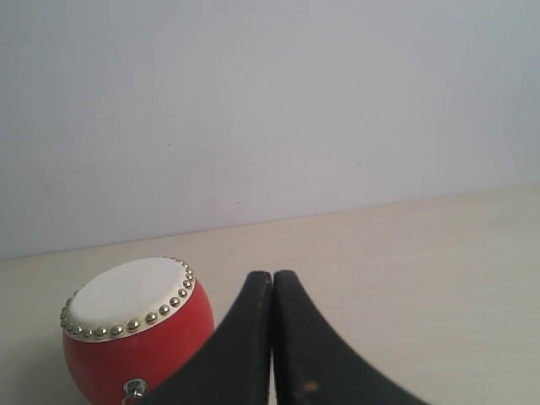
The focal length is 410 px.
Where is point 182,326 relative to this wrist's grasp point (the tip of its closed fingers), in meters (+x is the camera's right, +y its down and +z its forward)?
(-0.076, 0.089, 0.243)

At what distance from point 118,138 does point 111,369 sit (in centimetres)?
40.3

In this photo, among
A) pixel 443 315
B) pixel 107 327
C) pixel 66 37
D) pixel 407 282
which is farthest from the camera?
pixel 66 37

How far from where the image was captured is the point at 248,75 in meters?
0.606

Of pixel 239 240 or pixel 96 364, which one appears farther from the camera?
pixel 239 240

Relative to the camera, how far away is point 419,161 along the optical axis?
2.134ft

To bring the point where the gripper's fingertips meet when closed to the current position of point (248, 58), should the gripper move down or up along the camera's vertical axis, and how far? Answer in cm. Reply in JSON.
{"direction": "up", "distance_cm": 21.6}

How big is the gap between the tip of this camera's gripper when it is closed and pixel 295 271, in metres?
0.449

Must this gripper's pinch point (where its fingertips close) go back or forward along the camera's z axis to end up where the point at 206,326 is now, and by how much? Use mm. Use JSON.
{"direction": "forward", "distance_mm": 271}

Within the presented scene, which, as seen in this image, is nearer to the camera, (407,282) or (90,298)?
(90,298)

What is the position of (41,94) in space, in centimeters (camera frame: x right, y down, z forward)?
(-34.3, -14.0, 63.6)

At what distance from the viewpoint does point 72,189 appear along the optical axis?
0.700 m

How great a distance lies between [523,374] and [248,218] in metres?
0.445

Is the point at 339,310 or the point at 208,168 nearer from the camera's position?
the point at 339,310

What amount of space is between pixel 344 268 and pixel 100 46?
0.462 m

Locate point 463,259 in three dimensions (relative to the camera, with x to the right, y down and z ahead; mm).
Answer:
(243, 91, 523)

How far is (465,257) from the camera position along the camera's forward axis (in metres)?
0.525

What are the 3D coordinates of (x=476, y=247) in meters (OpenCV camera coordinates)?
(0.268, 0.079, 0.542)

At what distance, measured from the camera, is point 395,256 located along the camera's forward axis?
21.73 inches

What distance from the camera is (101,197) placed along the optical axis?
704 mm

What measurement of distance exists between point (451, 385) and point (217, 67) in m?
0.480

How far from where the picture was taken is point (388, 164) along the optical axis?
2.145 feet

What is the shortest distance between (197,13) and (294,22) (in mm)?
133

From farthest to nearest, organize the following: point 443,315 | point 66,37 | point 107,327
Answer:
point 66,37 > point 443,315 > point 107,327

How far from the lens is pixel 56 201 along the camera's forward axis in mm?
710

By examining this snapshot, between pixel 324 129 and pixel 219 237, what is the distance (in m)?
0.249

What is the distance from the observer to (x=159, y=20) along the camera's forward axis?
58.1cm
